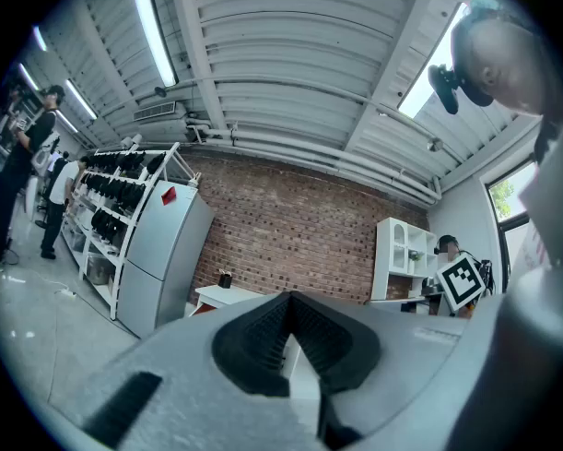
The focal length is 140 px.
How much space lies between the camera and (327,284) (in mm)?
1522

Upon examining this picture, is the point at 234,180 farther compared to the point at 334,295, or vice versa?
the point at 234,180

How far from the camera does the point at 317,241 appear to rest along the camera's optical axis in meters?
1.68

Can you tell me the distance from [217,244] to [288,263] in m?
0.89

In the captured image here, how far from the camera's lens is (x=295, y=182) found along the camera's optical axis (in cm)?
192.0

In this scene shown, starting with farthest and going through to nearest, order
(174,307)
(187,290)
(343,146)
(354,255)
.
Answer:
(343,146)
(354,255)
(187,290)
(174,307)

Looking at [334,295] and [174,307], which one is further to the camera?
[334,295]

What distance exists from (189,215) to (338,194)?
1854 millimetres

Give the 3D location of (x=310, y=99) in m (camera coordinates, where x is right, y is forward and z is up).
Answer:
(0.337, 1.330, 1.540)

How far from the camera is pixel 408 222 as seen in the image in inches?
70.88

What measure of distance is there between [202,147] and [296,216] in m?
2.05

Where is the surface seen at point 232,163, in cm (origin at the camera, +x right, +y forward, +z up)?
(-75.9, 199.7, 95.7)

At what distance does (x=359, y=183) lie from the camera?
196.8 cm

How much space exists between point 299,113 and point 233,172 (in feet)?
4.06

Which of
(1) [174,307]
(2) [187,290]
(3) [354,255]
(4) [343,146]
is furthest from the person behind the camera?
(4) [343,146]

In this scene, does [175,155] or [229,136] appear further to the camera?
[229,136]

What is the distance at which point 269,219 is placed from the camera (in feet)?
5.70

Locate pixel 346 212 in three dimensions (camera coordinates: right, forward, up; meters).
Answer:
(0.902, 1.806, 0.179)

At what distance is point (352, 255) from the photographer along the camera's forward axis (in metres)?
1.63

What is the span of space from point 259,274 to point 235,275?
11.05 inches

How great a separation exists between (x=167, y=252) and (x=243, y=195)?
1158 millimetres

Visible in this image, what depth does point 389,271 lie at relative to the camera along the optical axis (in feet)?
4.14

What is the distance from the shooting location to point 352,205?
1.84 meters
